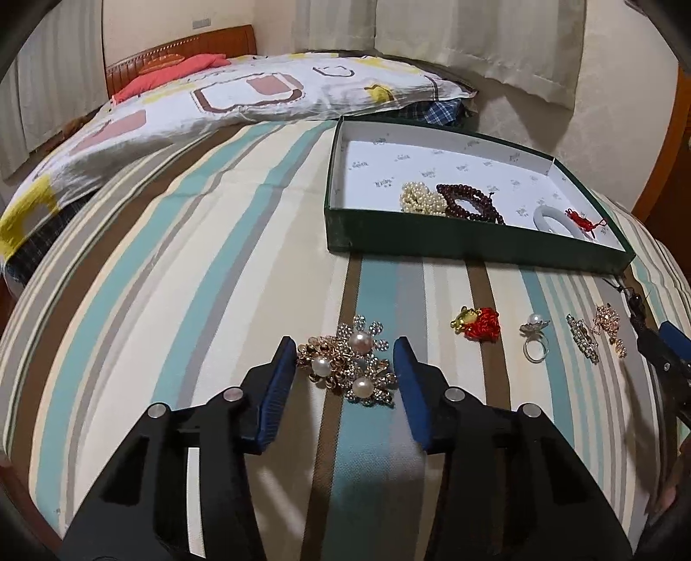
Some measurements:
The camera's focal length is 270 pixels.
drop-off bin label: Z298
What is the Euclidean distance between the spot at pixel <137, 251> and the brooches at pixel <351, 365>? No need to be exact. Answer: 0.20 meters
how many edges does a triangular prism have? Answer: 9
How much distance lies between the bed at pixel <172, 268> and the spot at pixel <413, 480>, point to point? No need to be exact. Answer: 0.20 meters
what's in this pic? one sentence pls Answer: A gripper is positioned around a sparkly piece of jewelry with pearl-like beads on a striped cloth, with more jewelry and an open box nearby.
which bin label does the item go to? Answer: Z298
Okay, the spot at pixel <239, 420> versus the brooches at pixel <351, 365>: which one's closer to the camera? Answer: the spot at pixel <239, 420>
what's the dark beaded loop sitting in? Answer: the open box with a white interior
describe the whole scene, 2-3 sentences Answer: Two dark gripper fingers with blue pads are on either side of a pearl-and-metal ornament on a striped cloth. To the right are a few more small jewelry pieces, and behind them is an open green-sided box holding beaded items and a pale bangle. A bed with a patterned cover and some light curtains are in the background.
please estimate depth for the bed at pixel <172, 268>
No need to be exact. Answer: 0.16 meters
